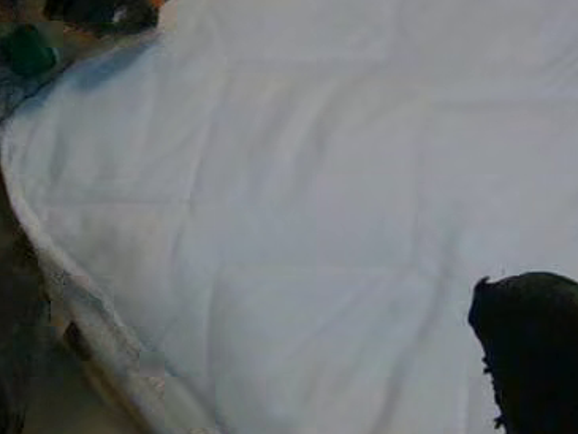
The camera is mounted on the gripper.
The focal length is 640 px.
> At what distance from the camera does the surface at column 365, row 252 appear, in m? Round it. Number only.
0.29
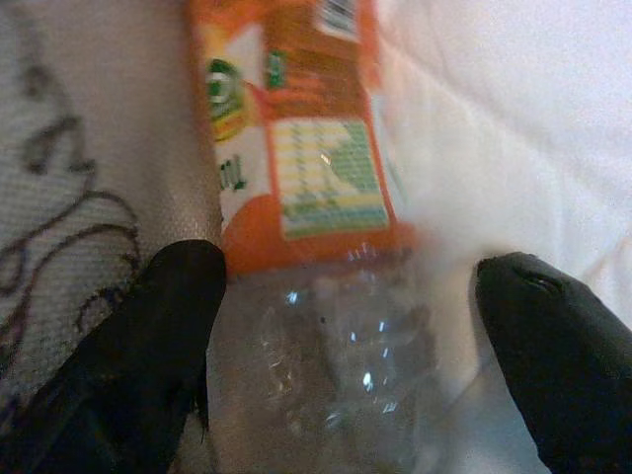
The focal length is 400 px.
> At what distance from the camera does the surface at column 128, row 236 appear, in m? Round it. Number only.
0.09
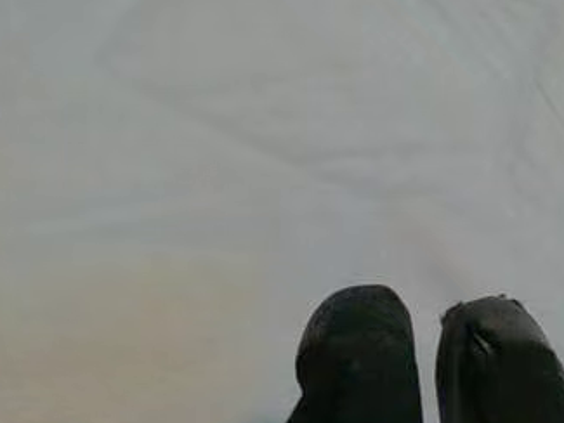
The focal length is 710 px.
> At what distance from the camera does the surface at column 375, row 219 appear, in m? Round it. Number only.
0.20
